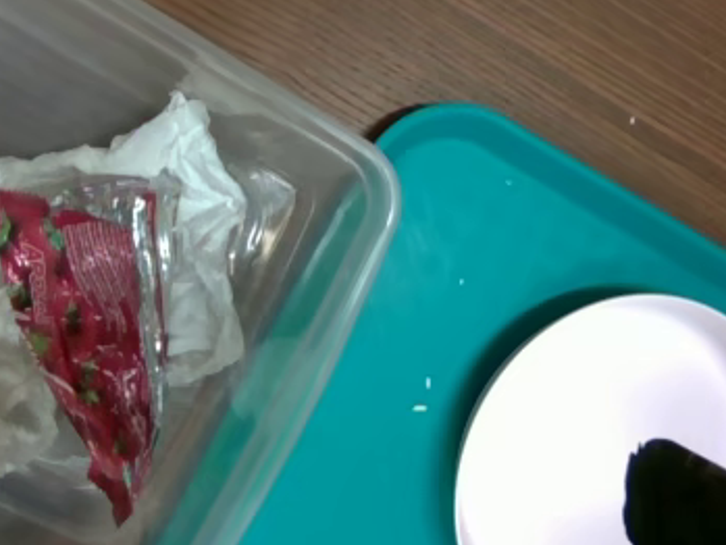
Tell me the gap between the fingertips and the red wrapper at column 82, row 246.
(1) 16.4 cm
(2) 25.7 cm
1
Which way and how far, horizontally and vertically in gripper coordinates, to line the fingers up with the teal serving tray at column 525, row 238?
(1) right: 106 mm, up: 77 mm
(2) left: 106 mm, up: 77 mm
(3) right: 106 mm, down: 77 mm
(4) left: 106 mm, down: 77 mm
3
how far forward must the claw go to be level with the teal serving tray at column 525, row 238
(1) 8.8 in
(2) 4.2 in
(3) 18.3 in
1
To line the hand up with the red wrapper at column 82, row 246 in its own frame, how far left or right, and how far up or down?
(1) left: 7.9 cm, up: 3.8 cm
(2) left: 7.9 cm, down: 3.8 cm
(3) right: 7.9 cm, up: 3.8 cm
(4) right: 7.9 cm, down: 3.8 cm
2
